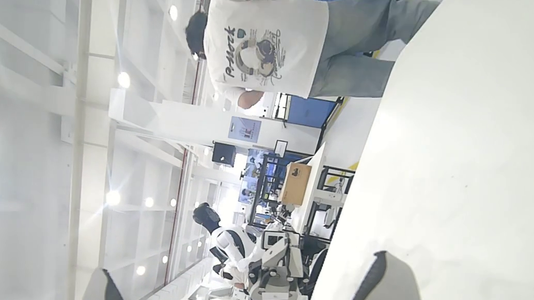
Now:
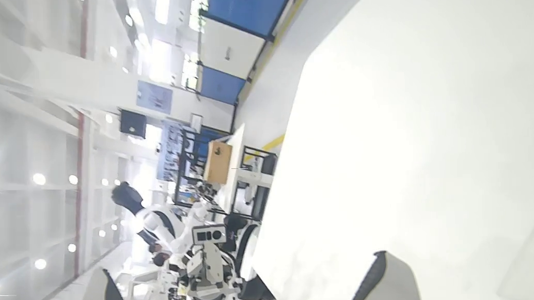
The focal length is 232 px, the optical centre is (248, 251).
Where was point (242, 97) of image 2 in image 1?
[331, 120]
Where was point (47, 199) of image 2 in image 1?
[152, 218]
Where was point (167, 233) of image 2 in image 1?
[237, 251]
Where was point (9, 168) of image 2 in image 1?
[132, 193]
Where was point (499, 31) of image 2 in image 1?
out of view
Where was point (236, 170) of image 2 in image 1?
[313, 190]
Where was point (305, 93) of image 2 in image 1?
[389, 92]
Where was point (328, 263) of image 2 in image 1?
out of view
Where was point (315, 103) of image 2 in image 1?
[402, 99]
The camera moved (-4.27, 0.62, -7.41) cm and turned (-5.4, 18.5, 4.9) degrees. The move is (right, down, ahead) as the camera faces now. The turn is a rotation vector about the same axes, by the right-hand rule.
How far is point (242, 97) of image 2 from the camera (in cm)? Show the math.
Match in image 1: (331, 120)
Lens distortion: small
Corrected for the turn = (331, 120) rotated by (5.4, -18.5, -4.9) degrees = (243, 94)
Disparity in y = 94 - 97 = -3 px, too small to triangulate
Depth by eye ~ 465.6 cm
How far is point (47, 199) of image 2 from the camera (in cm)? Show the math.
Match in image 1: (152, 218)
Lens distortion: small
Corrected for the turn = (152, 218) rotated by (5.4, -18.5, -4.9) degrees = (39, 199)
Disparity in x = 39 - 47 = -8 px, too small to triangulate
Depth by eye ~ 396.7 cm
